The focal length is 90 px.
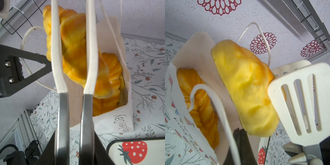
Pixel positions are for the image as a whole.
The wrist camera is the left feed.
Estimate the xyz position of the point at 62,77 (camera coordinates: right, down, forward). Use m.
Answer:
(-0.015, -0.004, 0.066)

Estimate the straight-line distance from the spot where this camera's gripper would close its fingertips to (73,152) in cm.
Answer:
36.0

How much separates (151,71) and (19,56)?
47.0 cm

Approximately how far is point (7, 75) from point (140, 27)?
588 mm

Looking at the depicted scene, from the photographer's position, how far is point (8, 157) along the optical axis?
0.30 m

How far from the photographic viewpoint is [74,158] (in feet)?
1.21

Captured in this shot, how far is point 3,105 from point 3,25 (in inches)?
15.63

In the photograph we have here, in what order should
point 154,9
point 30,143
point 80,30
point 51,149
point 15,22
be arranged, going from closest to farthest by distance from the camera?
point 51,149 → point 80,30 → point 15,22 → point 154,9 → point 30,143

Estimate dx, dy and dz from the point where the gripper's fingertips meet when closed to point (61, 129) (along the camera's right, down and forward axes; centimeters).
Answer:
(-0.5, -1.8, -3.3)

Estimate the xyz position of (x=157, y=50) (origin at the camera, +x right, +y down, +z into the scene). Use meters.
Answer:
(0.331, -0.135, 0.437)

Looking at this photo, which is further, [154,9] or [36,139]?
[36,139]

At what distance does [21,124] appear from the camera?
555mm

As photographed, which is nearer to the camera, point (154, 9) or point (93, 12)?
point (93, 12)

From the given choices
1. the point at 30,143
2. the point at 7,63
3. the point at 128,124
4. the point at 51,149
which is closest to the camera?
the point at 51,149

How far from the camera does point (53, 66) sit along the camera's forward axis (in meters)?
0.07

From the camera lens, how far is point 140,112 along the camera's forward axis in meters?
0.36

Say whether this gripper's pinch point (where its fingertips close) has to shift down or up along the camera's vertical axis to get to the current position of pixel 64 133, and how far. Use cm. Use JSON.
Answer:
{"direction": "up", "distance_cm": 1.7}

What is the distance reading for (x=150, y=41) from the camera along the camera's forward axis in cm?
47.1

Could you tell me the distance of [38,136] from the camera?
474 mm

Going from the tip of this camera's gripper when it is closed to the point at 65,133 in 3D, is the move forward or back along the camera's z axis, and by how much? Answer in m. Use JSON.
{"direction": "back", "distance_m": 0.033}

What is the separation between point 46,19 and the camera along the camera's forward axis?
0.11m

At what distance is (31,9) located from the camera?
0.37 m

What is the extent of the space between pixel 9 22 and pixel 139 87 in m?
0.58

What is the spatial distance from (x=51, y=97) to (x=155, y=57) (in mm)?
557

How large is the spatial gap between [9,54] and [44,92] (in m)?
0.57

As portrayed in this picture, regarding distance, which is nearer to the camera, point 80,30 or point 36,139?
point 80,30

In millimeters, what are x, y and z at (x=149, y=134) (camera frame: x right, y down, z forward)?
(215, 158, 322)
